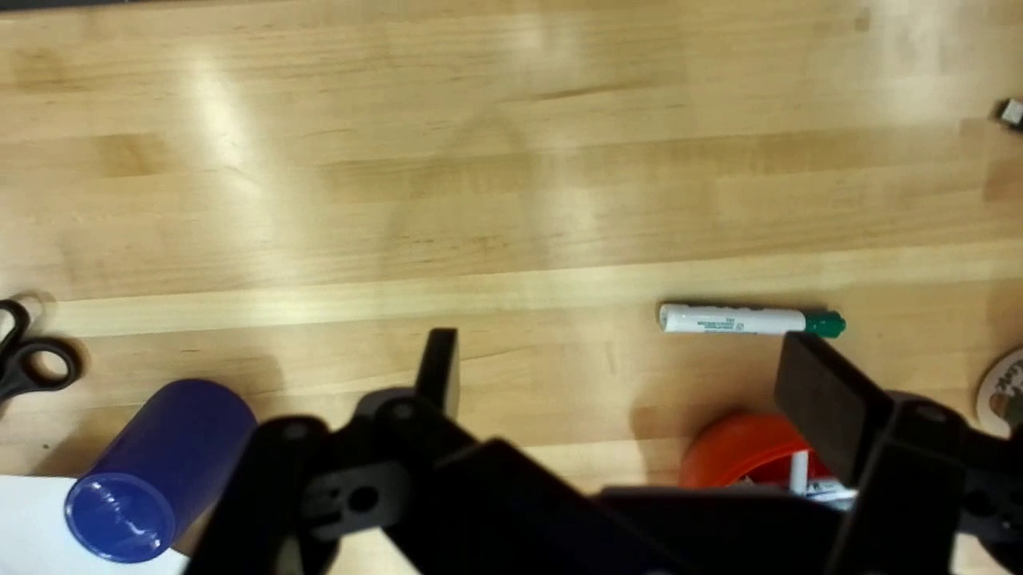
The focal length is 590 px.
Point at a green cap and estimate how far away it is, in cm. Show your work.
Location: (833, 324)
Edge pixels: (806, 324), (845, 324)
Size in the image = 845 - 806 = 39 px
Real size ≈ 2.6 cm
Distance from the camera = focal length * real size / size in the image = 590 * 2.6 / 39 = 39.3 cm
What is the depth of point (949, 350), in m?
0.41
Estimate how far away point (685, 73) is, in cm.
34.8
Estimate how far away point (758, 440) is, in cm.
37.3
